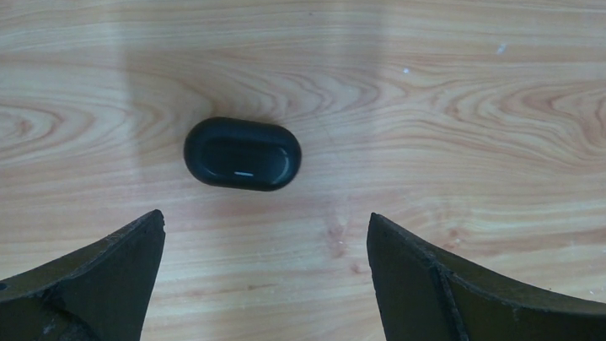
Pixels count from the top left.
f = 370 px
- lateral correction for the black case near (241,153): Left.
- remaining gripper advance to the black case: 6 cm.
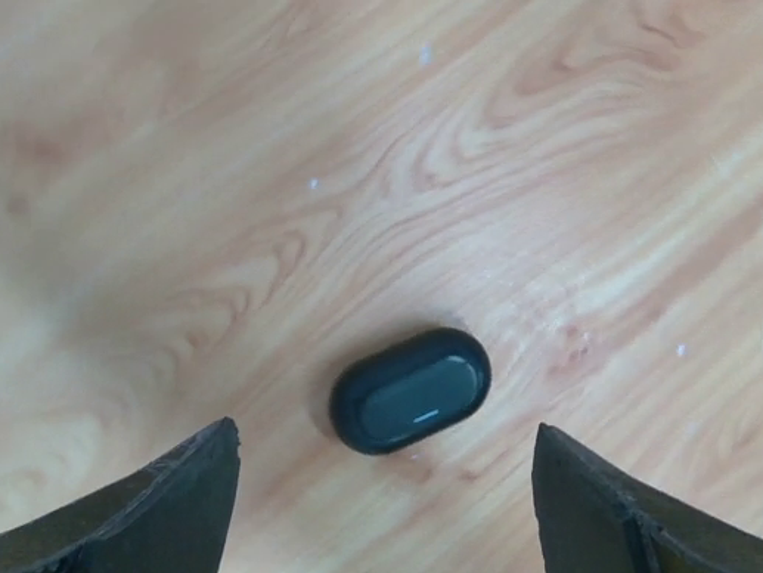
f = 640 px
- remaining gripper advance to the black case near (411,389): 7 cm.
